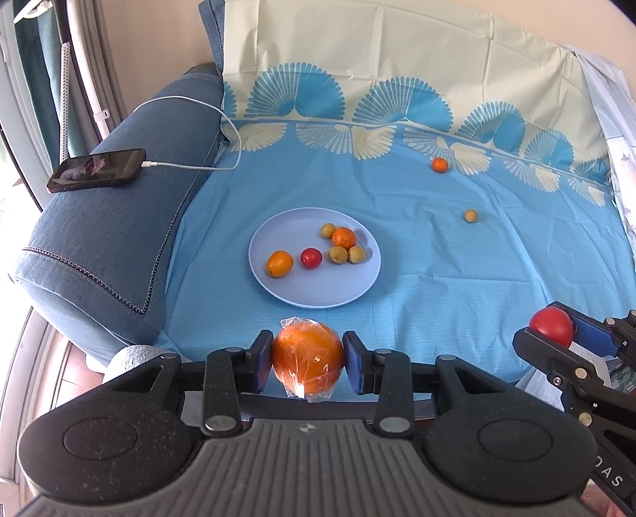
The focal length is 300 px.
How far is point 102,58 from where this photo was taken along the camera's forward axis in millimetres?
626

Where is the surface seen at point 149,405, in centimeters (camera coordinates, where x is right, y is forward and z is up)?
(-4.1, 6.1, -3.5)

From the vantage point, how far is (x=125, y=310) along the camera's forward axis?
0.30 m

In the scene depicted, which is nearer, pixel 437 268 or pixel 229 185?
pixel 437 268

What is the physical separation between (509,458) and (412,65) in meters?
0.83

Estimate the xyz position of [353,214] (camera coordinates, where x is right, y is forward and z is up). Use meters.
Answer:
(0.079, 0.534, 0.096)

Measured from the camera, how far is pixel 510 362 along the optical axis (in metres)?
0.36

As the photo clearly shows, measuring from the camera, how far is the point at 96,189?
318 mm

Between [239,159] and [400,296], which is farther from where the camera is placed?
[239,159]

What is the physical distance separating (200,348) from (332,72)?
2.276 feet

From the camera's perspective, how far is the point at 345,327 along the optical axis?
391 mm

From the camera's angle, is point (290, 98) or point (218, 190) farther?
point (290, 98)

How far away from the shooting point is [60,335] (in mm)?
794

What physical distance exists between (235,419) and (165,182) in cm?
45.0

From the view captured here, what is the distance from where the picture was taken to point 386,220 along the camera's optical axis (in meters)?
0.53

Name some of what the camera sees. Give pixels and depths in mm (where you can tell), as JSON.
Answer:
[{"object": "tan fruit", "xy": [470, 216], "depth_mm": 529}, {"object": "cherry tomato", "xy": [311, 257], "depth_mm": 435}, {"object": "white charging cable", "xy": [191, 167]}, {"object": "kumquat", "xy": [279, 263], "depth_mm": 419}, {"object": "phone", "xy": [97, 170], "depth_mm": 329}, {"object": "light blue plate", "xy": [318, 292], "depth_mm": 421}]

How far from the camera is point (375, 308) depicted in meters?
0.41

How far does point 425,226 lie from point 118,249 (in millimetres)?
500
